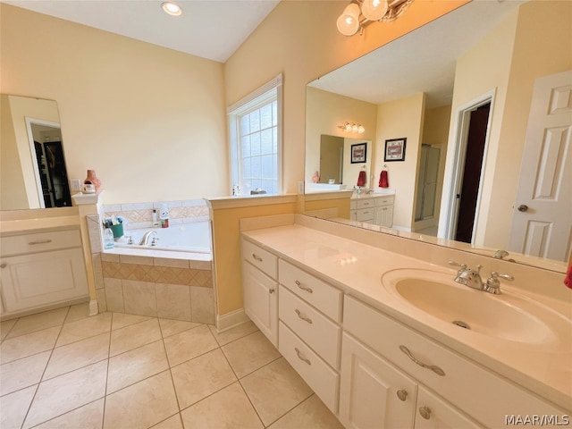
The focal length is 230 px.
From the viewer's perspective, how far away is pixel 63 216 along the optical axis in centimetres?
221

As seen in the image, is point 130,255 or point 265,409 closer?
point 265,409

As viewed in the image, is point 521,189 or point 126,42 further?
point 126,42

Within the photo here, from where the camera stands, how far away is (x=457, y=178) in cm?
104

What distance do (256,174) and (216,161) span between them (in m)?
0.66

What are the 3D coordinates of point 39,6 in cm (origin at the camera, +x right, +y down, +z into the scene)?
(-214, -181, 196)

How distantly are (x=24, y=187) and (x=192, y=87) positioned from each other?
6.41 ft

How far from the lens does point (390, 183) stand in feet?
4.39

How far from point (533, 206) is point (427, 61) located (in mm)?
793

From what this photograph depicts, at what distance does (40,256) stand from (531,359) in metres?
2.99

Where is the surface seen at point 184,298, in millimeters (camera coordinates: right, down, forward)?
(-852, 709, 1891)

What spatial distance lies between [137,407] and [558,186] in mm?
2114

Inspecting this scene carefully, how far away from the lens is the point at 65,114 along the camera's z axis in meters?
2.22

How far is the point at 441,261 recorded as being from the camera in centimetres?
107

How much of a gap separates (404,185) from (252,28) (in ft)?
6.96

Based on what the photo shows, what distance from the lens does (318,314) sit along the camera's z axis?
1072 millimetres

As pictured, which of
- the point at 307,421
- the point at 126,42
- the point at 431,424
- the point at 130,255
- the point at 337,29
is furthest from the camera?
the point at 126,42

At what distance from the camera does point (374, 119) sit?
4.50 ft

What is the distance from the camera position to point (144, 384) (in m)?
1.33

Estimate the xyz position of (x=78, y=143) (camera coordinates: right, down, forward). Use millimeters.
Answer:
(-2118, -724, 2295)

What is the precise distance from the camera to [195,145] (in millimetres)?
2908

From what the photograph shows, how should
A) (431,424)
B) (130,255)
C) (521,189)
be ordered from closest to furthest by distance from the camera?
(431,424) < (521,189) < (130,255)
